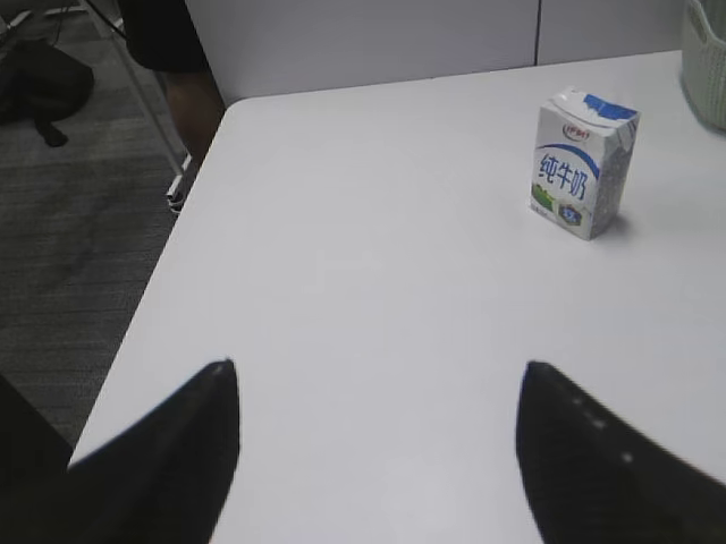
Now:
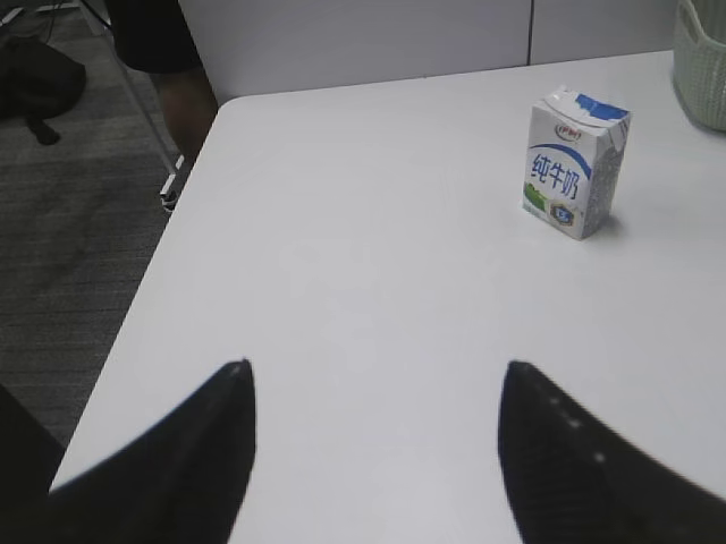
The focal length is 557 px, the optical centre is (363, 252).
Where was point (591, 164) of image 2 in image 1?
[600, 165]
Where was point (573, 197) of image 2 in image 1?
[581, 197]
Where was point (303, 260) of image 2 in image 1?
[310, 260]
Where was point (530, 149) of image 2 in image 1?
[537, 149]
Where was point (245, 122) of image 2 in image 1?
[252, 123]
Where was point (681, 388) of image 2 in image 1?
[690, 388]
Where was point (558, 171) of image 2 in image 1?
[566, 171]
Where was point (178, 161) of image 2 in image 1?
[185, 162]
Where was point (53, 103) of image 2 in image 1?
[61, 105]
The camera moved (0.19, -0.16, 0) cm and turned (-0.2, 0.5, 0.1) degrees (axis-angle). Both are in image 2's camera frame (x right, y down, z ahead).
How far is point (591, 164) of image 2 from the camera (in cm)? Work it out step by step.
Same point in image 1: (600, 165)
Lens distortion: small
With the camera's turn undone = (600, 165) rotated by (0.2, -0.5, -0.1) degrees = (594, 163)
Shift in x = 594 - 591 = 3 px, too small to triangulate
Estimated depth ≈ 41.2 cm
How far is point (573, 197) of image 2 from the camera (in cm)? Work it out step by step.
Same point in image 1: (581, 197)
Lens distortion: small
With the camera's turn undone = (581, 197) rotated by (0.2, -0.5, -0.1) degrees = (575, 195)
Shift in x = 575 - 573 = 2 px, too small to triangulate
Estimated depth ≈ 44.2 cm
